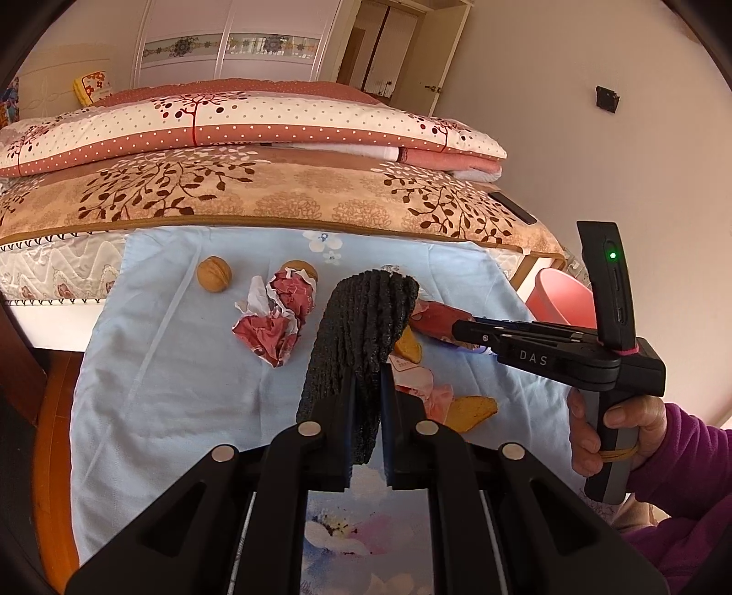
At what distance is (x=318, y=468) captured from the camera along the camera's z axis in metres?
0.061

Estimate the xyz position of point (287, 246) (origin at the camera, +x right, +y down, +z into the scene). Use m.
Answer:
(-0.092, -0.064, 0.314)

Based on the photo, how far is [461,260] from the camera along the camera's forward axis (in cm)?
39.8

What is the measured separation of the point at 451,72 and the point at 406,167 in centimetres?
228.3

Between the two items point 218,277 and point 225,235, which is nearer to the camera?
point 218,277

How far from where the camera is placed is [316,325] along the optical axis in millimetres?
252

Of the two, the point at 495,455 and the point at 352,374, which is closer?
the point at 495,455

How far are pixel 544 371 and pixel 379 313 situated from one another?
0.351 feet

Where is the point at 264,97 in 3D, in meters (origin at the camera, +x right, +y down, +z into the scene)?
(-0.232, -0.462, 0.484)

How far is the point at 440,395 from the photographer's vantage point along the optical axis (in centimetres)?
18.9

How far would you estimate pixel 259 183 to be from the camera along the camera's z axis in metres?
0.419

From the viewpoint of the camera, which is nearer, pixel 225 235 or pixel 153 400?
pixel 153 400

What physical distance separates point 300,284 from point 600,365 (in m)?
0.217

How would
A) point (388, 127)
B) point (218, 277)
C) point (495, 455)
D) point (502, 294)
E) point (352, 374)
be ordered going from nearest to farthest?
1. point (495, 455)
2. point (352, 374)
3. point (218, 277)
4. point (502, 294)
5. point (388, 127)

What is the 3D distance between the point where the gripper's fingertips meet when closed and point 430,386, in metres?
0.080

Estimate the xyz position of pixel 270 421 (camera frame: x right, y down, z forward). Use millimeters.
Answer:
(-68, 84, 178)

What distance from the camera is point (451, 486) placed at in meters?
0.050

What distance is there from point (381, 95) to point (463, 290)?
3.620 m

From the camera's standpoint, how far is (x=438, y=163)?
0.696 m

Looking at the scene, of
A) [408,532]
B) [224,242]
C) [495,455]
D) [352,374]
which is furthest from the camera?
[224,242]

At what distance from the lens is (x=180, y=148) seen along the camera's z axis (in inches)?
17.95

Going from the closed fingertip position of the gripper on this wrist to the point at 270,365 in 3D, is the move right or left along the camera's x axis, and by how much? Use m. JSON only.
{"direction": "left", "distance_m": 0.076}

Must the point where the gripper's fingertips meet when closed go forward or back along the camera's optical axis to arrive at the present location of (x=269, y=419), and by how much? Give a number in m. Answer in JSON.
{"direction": "forward", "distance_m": 0.048}

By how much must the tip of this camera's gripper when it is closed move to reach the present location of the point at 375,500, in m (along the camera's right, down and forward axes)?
(0.006, 0.097, 0.023)

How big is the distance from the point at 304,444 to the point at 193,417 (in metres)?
0.147

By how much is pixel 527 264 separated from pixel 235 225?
731mm

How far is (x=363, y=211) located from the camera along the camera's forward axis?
463 mm
